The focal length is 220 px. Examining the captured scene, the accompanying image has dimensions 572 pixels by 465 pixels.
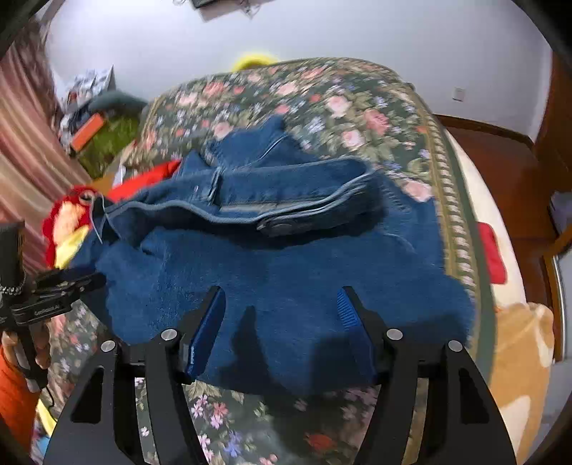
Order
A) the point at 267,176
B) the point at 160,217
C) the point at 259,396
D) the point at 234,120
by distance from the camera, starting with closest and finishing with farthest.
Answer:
the point at 259,396 → the point at 160,217 → the point at 267,176 → the point at 234,120

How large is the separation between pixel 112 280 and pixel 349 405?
0.914 ft

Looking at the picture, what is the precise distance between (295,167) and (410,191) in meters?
0.152

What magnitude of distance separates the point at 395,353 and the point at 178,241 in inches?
7.61

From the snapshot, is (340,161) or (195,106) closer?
(340,161)

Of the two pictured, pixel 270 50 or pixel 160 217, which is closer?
pixel 160 217

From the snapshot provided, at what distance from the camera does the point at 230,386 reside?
14.1 cm

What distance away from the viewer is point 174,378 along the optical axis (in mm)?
54

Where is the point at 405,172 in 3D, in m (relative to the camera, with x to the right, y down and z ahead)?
(0.182, -0.093, 0.271)

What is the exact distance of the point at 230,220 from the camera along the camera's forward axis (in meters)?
0.161

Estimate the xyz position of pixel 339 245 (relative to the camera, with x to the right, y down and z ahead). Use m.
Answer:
(0.051, 0.007, 0.182)

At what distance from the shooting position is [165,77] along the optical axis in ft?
3.326

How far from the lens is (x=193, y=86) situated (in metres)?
0.472

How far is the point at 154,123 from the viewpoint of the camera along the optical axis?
44.0 cm

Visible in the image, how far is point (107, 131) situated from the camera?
100.0 centimetres

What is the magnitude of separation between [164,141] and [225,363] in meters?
0.478

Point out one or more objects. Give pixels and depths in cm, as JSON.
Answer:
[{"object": "metal button", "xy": [283, 225], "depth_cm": 16.5}]

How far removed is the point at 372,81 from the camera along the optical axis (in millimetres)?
351
